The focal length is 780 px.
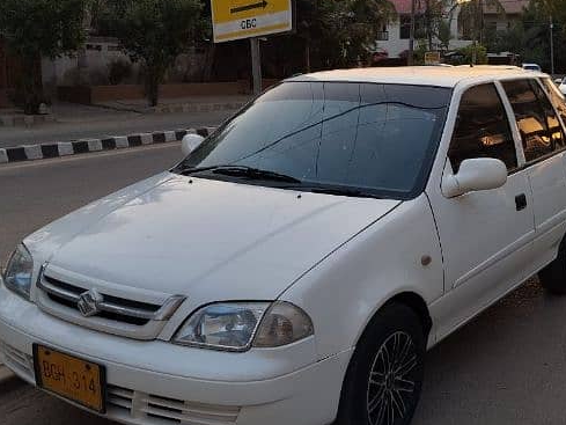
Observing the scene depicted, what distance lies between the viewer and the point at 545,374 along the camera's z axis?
4105mm

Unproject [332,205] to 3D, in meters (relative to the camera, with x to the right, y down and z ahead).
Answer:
(0.22, -0.03, 3.37)

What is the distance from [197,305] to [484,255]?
1.71 metres

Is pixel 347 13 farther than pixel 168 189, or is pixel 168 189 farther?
pixel 347 13

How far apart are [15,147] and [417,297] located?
1118 centimetres

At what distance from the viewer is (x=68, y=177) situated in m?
10.8

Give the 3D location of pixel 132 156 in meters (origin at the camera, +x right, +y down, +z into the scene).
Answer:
(-2.57, -0.96, 13.35)

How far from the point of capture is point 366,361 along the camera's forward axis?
3.05 meters

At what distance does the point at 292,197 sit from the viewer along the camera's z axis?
350cm

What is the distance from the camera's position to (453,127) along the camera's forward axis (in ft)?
12.6

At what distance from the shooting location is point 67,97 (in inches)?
926

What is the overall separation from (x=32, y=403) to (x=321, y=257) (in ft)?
5.87

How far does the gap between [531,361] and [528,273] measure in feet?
1.87

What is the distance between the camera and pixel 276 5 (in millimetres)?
8139

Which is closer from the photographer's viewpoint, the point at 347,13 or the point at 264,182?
the point at 264,182

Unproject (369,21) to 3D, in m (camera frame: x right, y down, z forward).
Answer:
(3.94, -8.68, 34.73)

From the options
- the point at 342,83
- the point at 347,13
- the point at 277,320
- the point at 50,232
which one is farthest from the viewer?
the point at 347,13

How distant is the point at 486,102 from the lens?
427 centimetres

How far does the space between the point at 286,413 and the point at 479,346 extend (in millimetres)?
2023

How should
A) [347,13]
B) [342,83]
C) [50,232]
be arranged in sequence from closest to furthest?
[50,232] < [342,83] < [347,13]

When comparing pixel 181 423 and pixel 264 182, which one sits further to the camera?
pixel 264 182

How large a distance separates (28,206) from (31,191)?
3.45 feet

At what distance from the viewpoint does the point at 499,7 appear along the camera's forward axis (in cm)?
5336
